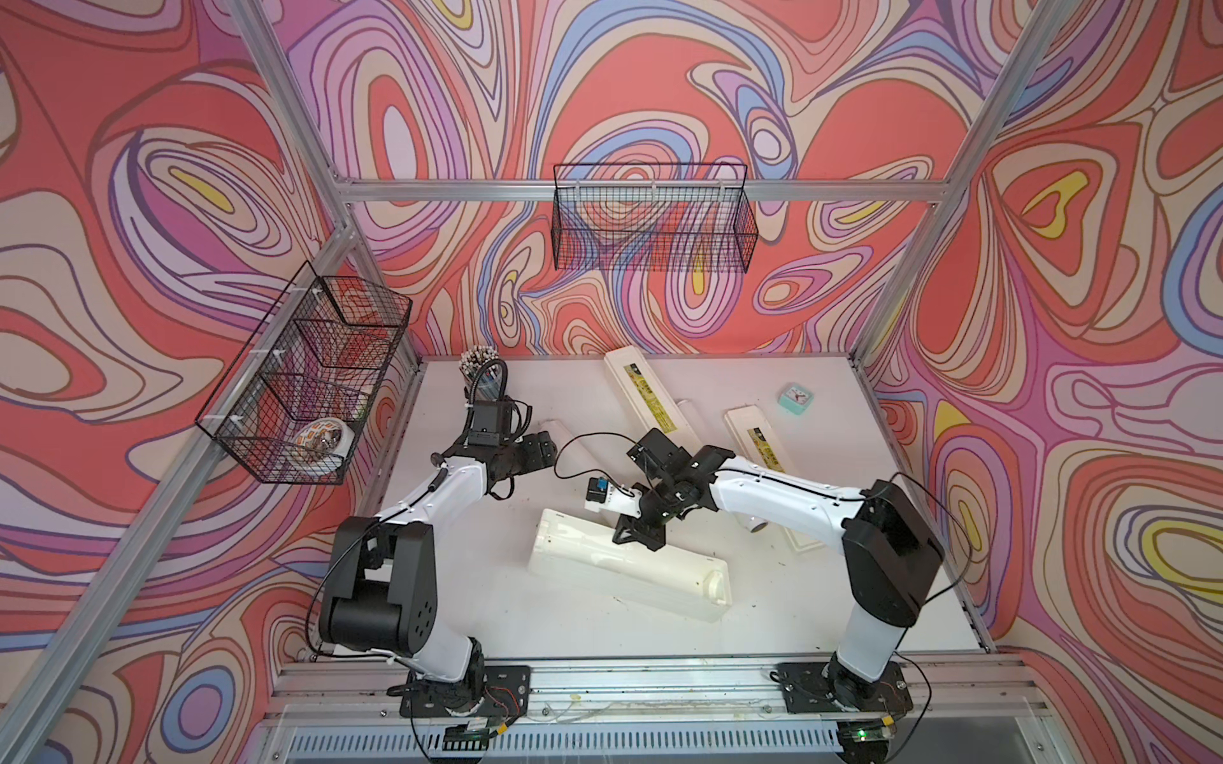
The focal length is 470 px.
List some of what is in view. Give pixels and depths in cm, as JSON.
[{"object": "aluminium rail at front", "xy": [569, 697], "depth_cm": 74.8}, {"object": "small teal box", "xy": [795, 399], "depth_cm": 111.2}, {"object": "patterned bowl in basket", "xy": [333, 435], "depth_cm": 74.0}]
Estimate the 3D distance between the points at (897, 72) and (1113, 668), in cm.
94.7
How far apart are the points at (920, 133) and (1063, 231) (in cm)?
30.0
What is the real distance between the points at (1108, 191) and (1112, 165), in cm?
3.3
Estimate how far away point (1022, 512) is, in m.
0.765
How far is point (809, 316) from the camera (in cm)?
117.8
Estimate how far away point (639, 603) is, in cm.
83.9
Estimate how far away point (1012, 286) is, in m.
0.780
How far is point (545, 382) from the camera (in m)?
1.208
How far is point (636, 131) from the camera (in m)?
0.857
